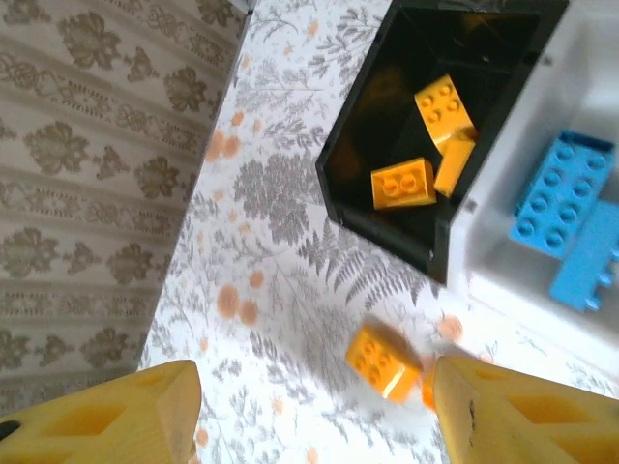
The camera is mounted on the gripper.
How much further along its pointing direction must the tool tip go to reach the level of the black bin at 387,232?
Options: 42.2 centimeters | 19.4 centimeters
19.4 centimeters
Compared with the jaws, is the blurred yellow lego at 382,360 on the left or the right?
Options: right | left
right
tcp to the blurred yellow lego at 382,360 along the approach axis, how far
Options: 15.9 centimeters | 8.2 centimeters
15.9 centimeters
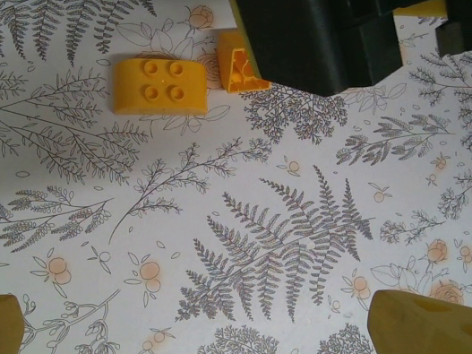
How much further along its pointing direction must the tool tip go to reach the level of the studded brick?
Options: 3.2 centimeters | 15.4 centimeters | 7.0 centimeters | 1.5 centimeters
15.4 centimeters
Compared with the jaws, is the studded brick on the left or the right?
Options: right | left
left
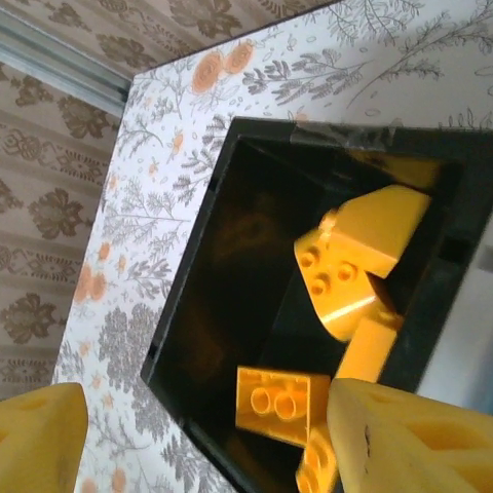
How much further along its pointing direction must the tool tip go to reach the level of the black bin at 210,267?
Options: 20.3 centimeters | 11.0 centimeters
11.0 centimeters
